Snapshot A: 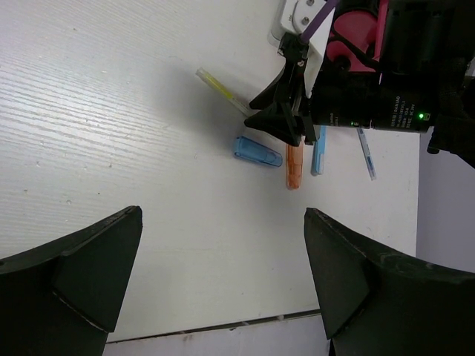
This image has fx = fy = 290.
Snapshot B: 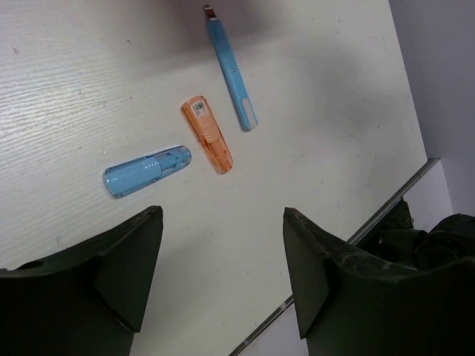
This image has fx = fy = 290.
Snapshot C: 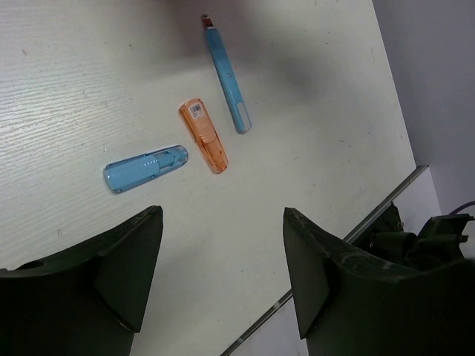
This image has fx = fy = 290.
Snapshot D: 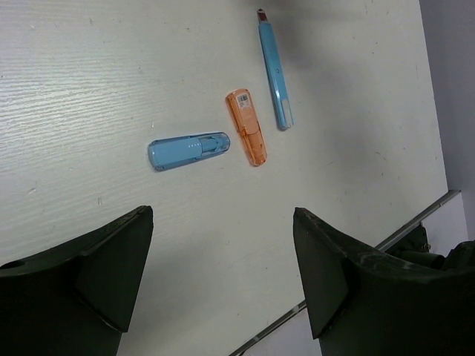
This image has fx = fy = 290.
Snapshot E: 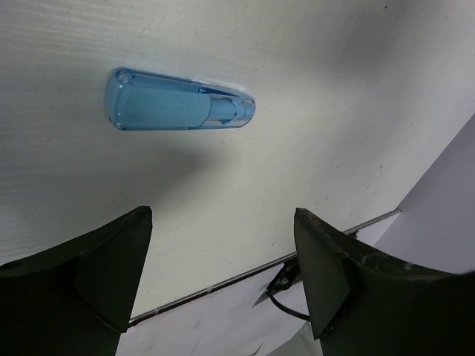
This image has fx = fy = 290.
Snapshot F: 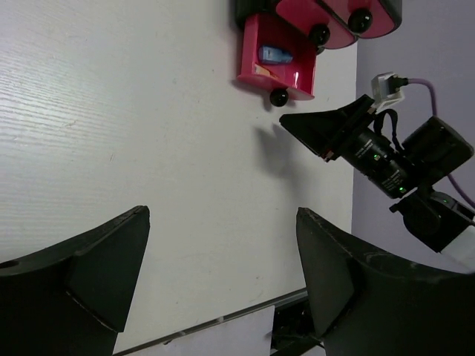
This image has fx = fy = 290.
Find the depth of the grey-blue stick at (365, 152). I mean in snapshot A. about 579 mm
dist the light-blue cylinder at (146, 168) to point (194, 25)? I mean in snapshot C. about 178 mm
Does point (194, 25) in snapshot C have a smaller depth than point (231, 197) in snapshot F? yes
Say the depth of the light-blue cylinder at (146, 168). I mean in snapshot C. about 277 mm
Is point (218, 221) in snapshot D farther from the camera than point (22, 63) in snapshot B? yes
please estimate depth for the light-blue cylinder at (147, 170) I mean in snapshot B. about 265 mm
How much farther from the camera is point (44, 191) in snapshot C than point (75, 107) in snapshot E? 111 mm
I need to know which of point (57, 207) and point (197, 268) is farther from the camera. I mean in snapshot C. point (197, 268)
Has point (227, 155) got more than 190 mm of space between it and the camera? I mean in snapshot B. yes
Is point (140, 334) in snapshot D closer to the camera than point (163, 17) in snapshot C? yes
